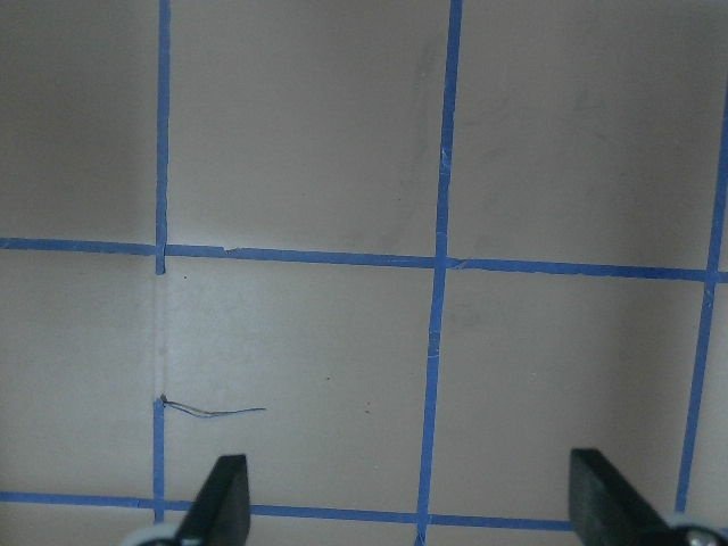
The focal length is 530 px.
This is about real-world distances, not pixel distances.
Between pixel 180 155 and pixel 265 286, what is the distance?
0.136 metres

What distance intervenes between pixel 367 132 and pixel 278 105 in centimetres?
8.1

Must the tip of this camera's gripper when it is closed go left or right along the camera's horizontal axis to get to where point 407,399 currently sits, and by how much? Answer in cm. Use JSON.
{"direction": "right", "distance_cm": 2.6}

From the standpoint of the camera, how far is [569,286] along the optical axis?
470mm

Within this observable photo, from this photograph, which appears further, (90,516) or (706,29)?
(90,516)

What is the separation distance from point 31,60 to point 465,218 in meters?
0.400

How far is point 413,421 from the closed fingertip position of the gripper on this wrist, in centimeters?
33.7

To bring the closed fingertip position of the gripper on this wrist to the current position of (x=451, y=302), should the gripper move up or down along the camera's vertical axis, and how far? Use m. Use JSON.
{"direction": "up", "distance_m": 0.032}

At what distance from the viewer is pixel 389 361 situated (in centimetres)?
48.0

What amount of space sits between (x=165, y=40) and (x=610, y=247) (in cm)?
42.4

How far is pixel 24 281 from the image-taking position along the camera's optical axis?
476mm

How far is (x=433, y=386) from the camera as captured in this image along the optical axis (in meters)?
0.483

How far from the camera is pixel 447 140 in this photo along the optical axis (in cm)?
45.7

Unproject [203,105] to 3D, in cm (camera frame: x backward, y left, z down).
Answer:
(-45.6, 14.1, -14.5)

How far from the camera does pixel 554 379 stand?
48.1cm

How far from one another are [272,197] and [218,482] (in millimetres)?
359

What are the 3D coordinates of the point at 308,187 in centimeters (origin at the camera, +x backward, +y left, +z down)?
(-46.3, 5.0, -7.5)

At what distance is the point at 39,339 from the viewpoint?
482mm

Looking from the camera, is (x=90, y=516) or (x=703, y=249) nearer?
(x=703, y=249)

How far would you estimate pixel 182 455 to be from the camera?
49.3 centimetres

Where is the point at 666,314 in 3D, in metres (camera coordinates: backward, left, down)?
(-0.472, -0.268, 0.037)

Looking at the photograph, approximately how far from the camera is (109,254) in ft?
1.548

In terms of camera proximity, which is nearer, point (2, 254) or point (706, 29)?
point (706, 29)

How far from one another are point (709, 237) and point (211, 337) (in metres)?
0.451

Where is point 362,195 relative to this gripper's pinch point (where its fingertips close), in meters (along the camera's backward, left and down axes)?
(-0.303, 0.015, -0.126)
